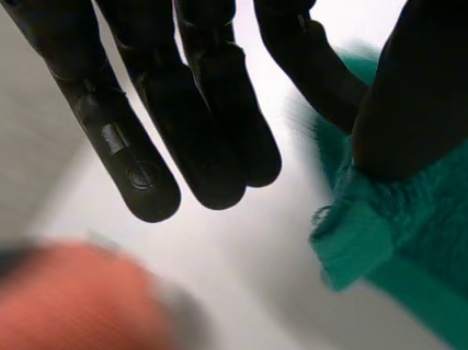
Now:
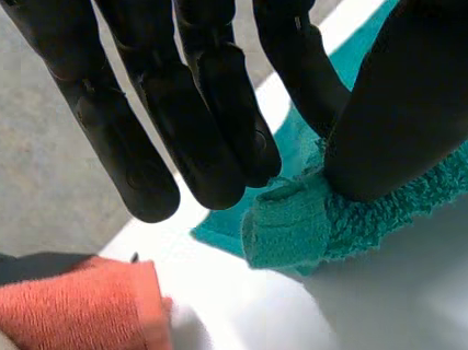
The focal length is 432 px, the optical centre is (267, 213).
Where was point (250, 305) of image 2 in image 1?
[251, 279]
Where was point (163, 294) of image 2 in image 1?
[141, 268]
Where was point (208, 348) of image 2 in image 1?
[212, 326]
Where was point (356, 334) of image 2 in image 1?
[391, 310]
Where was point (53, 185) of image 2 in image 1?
out of view
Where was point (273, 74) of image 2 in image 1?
out of view
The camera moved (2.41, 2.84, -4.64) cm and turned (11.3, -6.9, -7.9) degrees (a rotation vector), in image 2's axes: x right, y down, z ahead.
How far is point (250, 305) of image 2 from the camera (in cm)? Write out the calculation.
Match in image 1: (251, 279)
Lens distortion: small
With the camera's turn undone = (251, 279) rotated by (-11.3, 6.9, 7.9) degrees = (288, 371)
Parallax in y = 371 - 305 = 66 px
Pixels from centre = 371 - 213 = 158 px
Depth = (focal length · move down - pixels from centre · move ahead) / parallax = (432 · 2.84 - 158 · (-4.64)) / 66 = (1226.88 - (-733.12)) / 66 = 1960 / 66 = 29.7 cm
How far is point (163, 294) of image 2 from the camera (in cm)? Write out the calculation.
Match in image 1: (141, 268)
Lens distortion: small
With the camera's turn undone = (141, 268) rotated by (-11.3, 6.9, 7.9) degrees = (179, 340)
Parallax in y = 340 - 294 = 46 px
Pixels from centre = 340 - 213 = 127 px
Depth = (focal length · move down - pixels from centre · move ahead) / parallax = (432 · 2.84 - 127 · (-4.64)) / 46 = (1226.88 - (-589.28)) / 46 = 1816.16 / 46 = 39.5 cm
